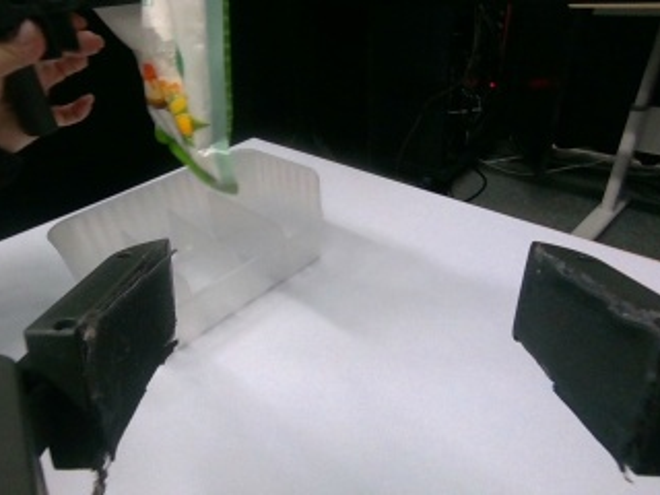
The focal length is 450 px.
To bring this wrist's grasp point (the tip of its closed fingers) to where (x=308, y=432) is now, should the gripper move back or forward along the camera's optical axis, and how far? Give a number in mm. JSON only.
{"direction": "forward", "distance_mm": 199}

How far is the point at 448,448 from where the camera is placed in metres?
0.298

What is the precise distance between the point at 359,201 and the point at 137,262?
509mm

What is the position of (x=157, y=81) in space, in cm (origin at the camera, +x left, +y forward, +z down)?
(11.6, 29.3, -11.2)

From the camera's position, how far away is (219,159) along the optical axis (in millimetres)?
290

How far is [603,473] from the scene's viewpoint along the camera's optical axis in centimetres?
28.2

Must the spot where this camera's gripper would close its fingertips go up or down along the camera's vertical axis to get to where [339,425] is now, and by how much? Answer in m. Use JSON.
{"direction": "down", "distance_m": 0.119}

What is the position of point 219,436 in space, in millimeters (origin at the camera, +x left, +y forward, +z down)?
(78, 311, 133)

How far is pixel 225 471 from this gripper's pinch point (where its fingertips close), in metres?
0.237

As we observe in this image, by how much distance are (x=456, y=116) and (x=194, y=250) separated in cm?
165.1

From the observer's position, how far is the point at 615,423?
0.074 meters

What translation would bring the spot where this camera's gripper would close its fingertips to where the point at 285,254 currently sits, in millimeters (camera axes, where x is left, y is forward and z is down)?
(44, 315, 0)

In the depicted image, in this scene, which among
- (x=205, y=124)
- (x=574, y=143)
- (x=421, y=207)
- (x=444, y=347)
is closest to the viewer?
(x=205, y=124)

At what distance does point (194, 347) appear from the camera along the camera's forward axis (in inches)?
15.00

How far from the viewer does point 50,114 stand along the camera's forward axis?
1.095 ft

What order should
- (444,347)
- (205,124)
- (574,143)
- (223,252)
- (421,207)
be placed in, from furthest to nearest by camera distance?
(574,143)
(421,207)
(223,252)
(444,347)
(205,124)

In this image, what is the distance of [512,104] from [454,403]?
2.145m

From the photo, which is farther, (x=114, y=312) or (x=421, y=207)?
(x=421, y=207)

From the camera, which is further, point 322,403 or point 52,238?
point 52,238

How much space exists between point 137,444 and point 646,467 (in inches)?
12.53

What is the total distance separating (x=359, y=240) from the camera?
50.5cm

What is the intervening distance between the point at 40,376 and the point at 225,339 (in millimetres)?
336

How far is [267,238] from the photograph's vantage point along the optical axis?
1.463 ft

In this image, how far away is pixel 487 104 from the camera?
205.2 cm

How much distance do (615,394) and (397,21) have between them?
1.631 metres

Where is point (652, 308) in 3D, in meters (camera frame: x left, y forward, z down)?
(-0.049, 0.071, 0.009)

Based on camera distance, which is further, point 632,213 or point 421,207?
point 632,213
